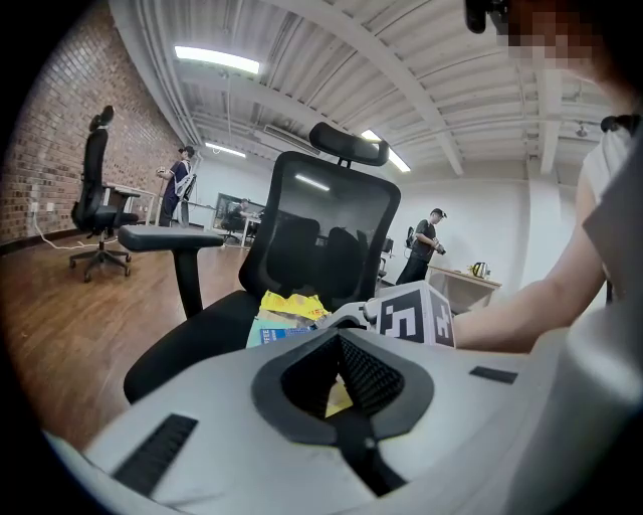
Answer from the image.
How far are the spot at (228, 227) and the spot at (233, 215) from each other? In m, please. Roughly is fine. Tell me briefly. 0.4 m
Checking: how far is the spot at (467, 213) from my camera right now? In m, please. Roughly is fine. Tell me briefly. 2.3 m.
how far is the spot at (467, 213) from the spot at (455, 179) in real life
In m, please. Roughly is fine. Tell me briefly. Estimated: 0.8 m.
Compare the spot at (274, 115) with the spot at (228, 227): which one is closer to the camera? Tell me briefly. The spot at (274, 115) sits closer.
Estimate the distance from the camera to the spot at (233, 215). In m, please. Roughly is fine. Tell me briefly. 3.7 m from the camera.
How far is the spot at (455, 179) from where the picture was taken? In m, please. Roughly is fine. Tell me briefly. I'd say 2.5 m.
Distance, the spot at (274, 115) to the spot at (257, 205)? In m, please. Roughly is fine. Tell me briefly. It comes to 2.4 m.
